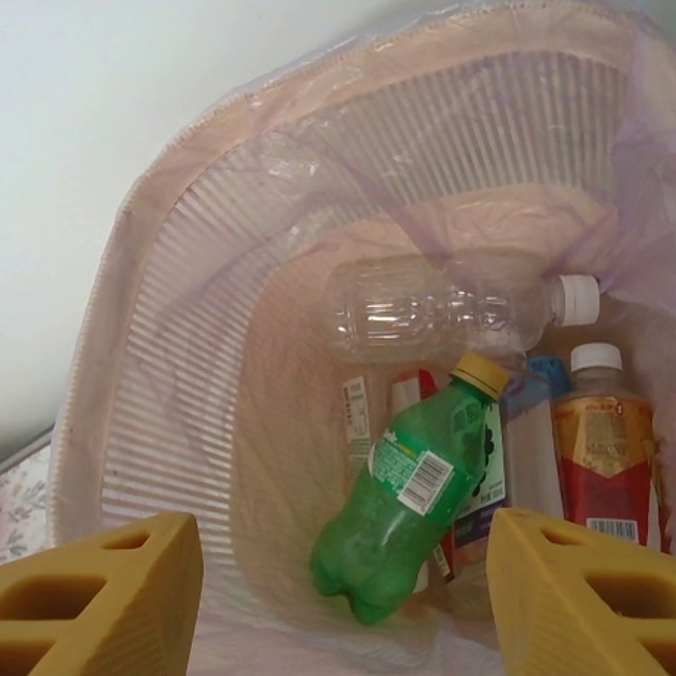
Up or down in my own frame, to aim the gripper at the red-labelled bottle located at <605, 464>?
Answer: down
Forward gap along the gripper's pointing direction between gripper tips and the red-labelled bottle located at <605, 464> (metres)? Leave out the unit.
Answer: 0.185
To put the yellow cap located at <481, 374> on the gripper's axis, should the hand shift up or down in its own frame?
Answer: down
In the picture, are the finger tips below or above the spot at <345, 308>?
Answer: Below
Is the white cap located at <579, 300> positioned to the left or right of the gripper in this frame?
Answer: right
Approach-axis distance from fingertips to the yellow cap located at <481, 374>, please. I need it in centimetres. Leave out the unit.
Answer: 21.8
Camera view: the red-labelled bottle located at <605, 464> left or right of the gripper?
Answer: right
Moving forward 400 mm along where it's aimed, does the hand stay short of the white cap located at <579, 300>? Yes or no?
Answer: No
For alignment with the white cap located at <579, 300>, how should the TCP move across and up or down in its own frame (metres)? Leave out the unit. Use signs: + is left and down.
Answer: [-0.141, 0.065]
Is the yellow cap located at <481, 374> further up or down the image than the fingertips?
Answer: Up
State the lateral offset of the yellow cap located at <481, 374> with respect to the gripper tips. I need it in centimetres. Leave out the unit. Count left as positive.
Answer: -8.0
